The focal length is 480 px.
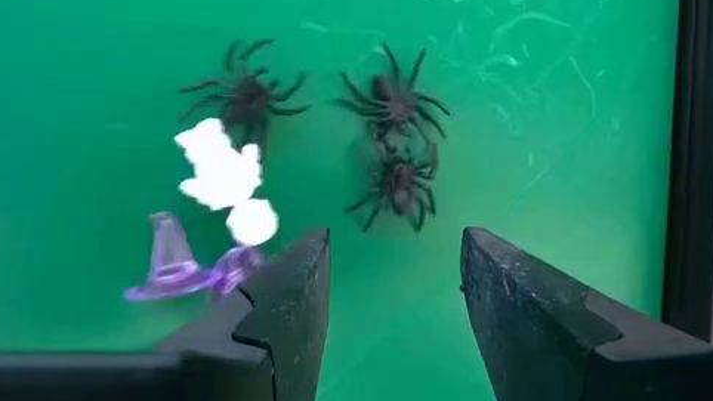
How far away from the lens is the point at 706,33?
16.2 cm

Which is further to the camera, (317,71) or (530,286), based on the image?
(317,71)

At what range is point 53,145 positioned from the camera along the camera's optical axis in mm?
123

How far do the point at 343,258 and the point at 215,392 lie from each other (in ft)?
0.343

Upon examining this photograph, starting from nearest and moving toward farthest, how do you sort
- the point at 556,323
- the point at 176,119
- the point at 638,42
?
1. the point at 556,323
2. the point at 176,119
3. the point at 638,42

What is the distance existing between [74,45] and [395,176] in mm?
93

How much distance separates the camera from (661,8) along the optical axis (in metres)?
0.165

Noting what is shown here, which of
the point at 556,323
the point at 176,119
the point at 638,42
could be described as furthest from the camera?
the point at 638,42

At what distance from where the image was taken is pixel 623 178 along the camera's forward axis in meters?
0.169

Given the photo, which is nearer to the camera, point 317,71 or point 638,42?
point 317,71

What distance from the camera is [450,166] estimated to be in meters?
0.151

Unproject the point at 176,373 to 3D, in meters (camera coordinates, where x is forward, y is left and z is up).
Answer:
(0.036, 0.013, -0.012)

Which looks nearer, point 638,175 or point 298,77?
point 298,77

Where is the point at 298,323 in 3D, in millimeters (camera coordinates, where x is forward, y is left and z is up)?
(72, 9, -18)

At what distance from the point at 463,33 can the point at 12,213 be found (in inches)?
5.33

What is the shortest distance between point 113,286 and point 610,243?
0.527 feet

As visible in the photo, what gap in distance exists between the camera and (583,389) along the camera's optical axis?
62 mm

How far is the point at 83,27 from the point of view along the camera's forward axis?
0.397ft

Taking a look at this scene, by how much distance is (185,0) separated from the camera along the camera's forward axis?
12.6 centimetres

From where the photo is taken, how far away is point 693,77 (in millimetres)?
166

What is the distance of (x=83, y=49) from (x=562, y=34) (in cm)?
14.4

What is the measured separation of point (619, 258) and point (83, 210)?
0.173 m

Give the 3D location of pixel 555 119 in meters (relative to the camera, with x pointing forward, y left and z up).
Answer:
(0.159, -0.067, 0.027)
